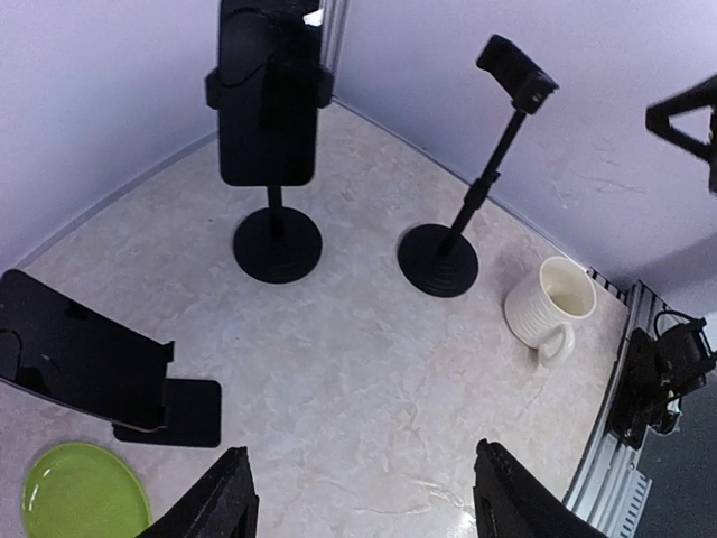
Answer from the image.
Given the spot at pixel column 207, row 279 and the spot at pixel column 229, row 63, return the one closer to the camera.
the spot at pixel column 229, row 63
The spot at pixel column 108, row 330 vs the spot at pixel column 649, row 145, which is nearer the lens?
the spot at pixel column 108, row 330
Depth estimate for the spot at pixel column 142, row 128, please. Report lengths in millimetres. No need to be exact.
497 millimetres
